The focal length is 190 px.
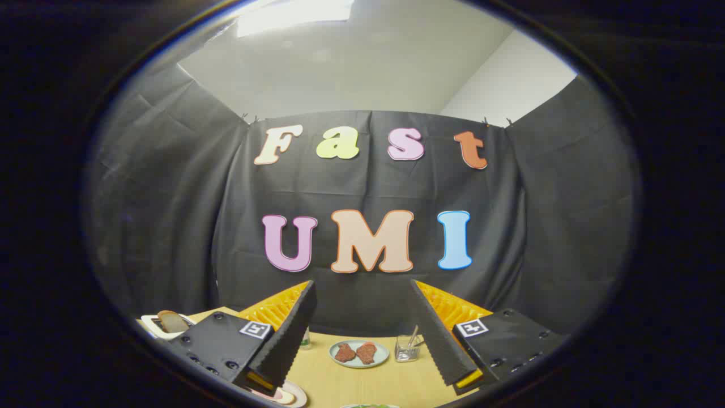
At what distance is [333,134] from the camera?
2.860 feet

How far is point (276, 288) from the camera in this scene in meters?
0.701

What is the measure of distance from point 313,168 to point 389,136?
16.30 inches

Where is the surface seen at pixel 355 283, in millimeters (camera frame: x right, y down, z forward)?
(-48, 334, 701)

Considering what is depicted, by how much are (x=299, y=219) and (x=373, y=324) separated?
0.621 meters

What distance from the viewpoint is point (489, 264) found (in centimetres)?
67.7

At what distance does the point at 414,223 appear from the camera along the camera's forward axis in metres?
0.747

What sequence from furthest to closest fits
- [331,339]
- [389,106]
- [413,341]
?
[389,106], [331,339], [413,341]

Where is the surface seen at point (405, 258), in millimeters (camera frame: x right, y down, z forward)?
(150, 215, 711)

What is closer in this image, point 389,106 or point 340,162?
point 340,162

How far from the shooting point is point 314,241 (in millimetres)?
743

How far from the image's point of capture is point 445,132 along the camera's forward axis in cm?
85.8

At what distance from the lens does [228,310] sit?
1.842 ft

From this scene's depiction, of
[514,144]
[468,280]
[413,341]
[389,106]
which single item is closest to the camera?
[413,341]

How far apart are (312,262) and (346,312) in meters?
0.291

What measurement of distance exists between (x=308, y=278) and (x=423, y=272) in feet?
1.573

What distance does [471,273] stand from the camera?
683 millimetres

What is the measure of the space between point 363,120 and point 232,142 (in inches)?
32.34

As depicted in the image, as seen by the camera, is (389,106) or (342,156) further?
(389,106)

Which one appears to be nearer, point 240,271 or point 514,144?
point 240,271

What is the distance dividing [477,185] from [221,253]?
4.430 ft

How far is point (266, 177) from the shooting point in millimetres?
824

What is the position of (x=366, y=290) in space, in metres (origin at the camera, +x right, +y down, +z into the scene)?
(-0.006, 0.369, 0.693)
